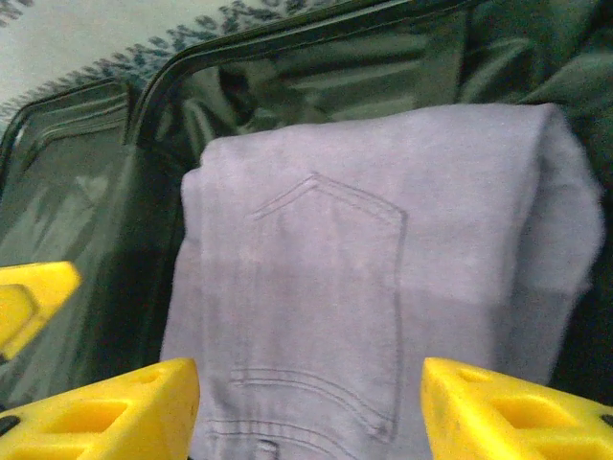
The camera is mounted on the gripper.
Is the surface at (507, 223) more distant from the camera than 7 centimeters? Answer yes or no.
yes
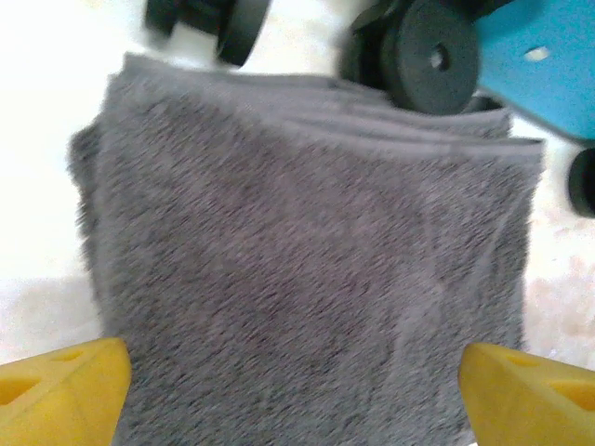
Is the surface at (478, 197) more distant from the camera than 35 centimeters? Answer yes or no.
no
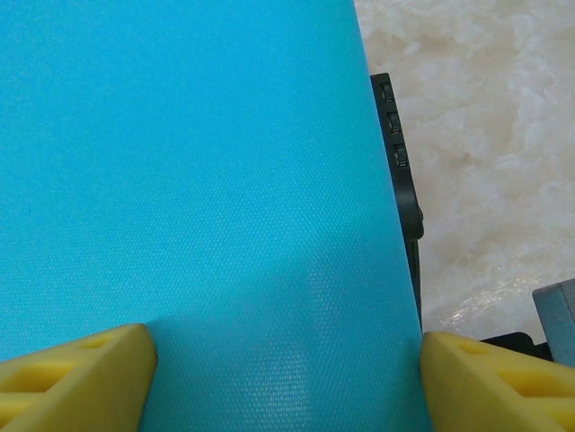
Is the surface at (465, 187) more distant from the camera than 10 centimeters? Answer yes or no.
yes
